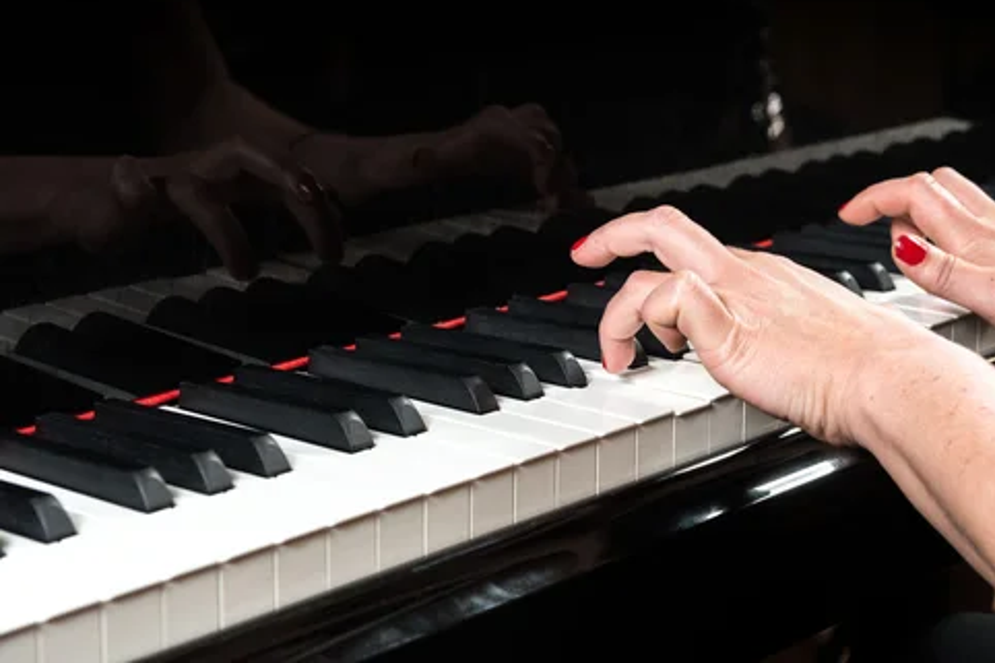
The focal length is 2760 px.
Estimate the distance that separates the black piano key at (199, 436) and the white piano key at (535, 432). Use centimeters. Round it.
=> roughly 13 centimetres
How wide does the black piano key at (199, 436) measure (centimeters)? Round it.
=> roughly 1 centimetre
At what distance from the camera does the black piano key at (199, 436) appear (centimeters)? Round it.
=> roughly 110 centimetres
